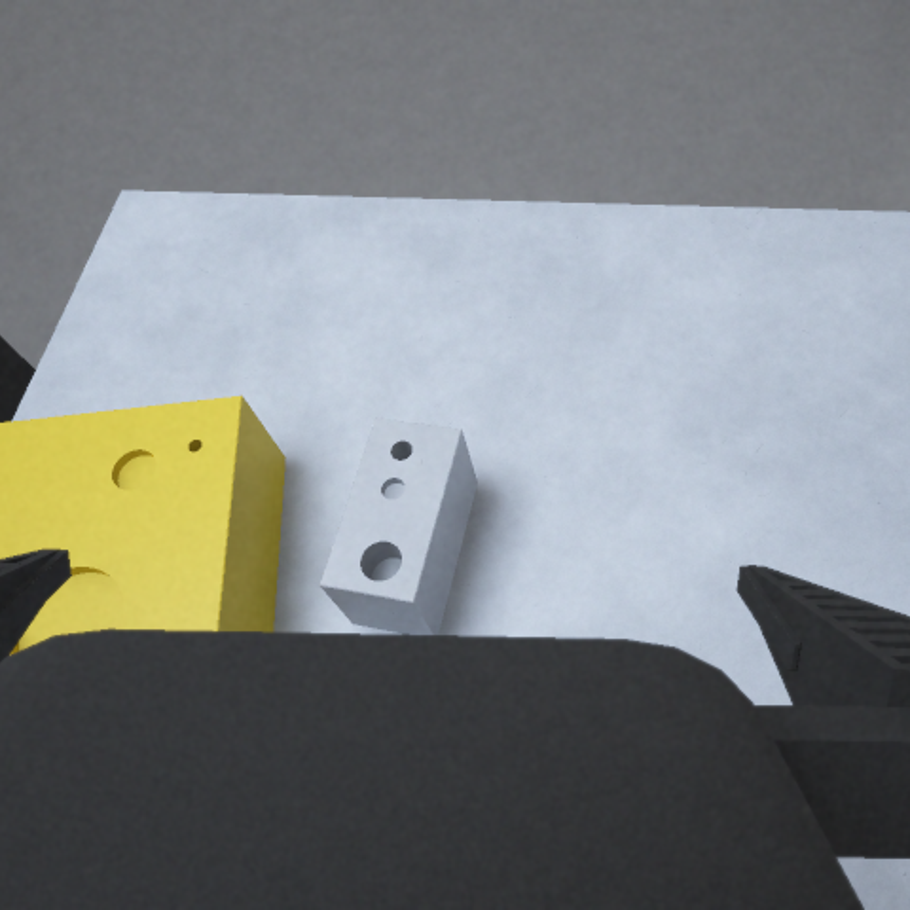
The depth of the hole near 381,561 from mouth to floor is 1.8 cm.
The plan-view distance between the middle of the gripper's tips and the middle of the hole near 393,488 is 11.7 cm.
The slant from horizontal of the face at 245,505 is 90°.
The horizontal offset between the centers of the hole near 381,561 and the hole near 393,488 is 3.2 cm.
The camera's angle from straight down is 30°.
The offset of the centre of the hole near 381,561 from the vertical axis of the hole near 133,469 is 11.7 cm.
